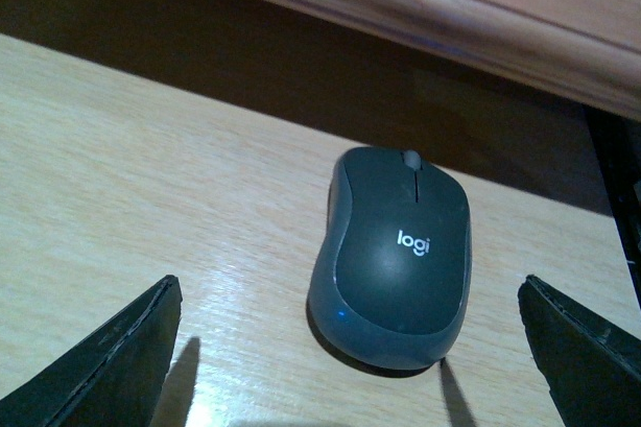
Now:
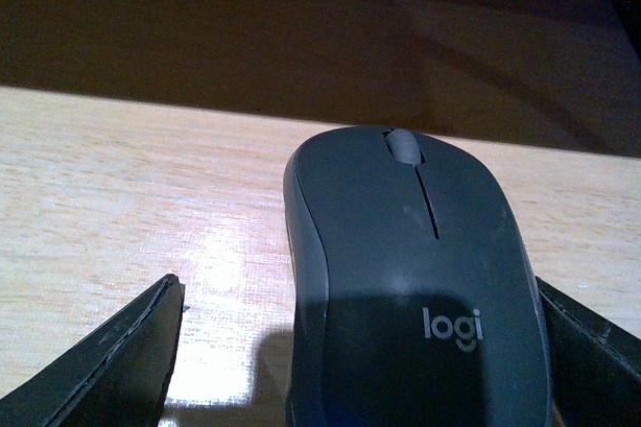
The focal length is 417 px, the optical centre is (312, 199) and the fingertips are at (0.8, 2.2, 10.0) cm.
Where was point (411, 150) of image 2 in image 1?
[416, 162]
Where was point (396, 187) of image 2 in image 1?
[400, 175]
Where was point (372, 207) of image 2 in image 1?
[384, 181]
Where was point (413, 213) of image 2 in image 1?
[407, 188]
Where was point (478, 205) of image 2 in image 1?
[447, 197]
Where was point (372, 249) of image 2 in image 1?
[379, 199]
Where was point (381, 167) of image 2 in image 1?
[395, 166]
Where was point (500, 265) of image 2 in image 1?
[449, 225]
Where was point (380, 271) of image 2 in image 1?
[381, 209]
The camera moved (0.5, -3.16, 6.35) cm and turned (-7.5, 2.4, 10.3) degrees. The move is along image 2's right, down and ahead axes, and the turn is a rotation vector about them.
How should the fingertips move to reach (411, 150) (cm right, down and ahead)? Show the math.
Match in image 1: (416, 162)
Lens distortion: small
Corrected for the turn = (416, 162) rotated by (7.5, -2.4, -10.3) degrees = (387, 90)
Parallax in y = 90 - 150 = -60 px
Pixels from centre = 90 - 199 = -109 px
Depth = (focal length * move down - pixels from centre * move ahead) / parallax = (417 * (-3.16) - (-109) * 6.35) / (-60) = (-1317.72 - (-692.15)) / (-60) = -625.57 / (-60) = 10.4 cm
Right of the camera = (x - centre x) * depth / focal length = (411 - 312) * 10.4 / 417 = 2.5 cm
Down from the camera = (y - centre y) * depth / focal length = (150 - 199) * 10.4 / 417 = -1.2 cm
From the fingertips = (right, down, depth) - fingertips = (2.5, -1.2, 10.4) - (0.8, 2.2, 10.0) = (1.7, -3.4, 0.4) cm
Would the fingertips close on that exact spot? no
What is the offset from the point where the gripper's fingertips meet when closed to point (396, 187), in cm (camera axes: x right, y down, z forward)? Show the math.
Match in image 1: (400, 175)
Lens distortion: small
Corrected for the turn = (400, 175) rotated by (7.5, -2.4, -10.3) degrees = (373, 106)
Parallax in y = 106 - 187 = -81 px
Pixels from centre = 106 - 199 = -93 px
Depth = (focal length * move down - pixels from centre * move ahead) / parallax = (417 * (-3.16) - (-93) * 6.35) / (-81) = (-1317.72 - (-590.55)) / (-81) = -727.17 / (-81) = 9.0 cm
Right of the camera = (x - centre x) * depth / focal length = (396 - 312) * 9.0 / 417 = 1.8 cm
Down from the camera = (y - centre y) * depth / focal length = (187 - 199) * 9.0 / 417 = -0.3 cm
From the fingertips = (right, down, depth) - fingertips = (1.8, -0.3, 9.0) - (0.8, 2.2, 10.0) = (1.0, -2.5, -1.0) cm
Would the fingertips close on that exact spot? no
